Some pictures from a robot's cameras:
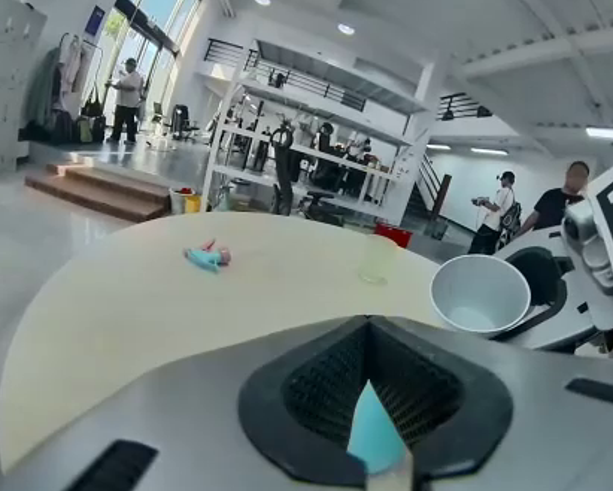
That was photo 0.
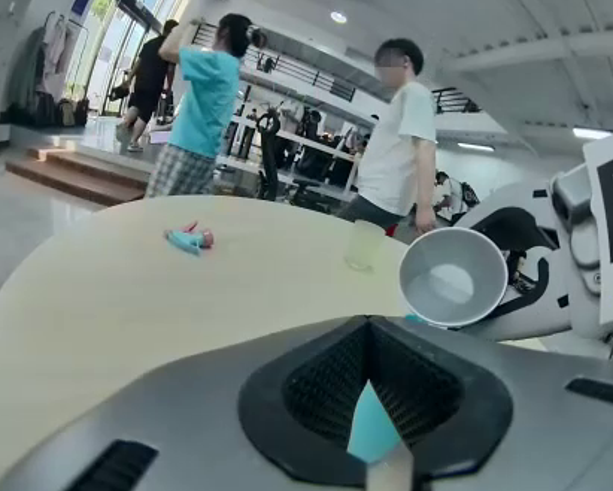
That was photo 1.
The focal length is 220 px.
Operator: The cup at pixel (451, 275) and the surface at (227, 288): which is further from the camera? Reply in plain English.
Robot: The surface at (227, 288) is further away.
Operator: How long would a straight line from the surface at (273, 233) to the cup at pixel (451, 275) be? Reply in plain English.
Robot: Approximately 0.463 m.
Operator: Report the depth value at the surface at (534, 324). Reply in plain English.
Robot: The depth is 0.092 m.
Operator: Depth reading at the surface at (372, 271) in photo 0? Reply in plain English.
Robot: Looks like 0.517 m.
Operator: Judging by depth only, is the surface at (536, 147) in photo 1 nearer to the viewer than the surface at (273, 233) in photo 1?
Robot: No.
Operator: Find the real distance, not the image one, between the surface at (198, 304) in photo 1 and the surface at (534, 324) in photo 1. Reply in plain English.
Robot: 0.349 m or so.
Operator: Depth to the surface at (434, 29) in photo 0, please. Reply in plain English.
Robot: 1.561 m or so.
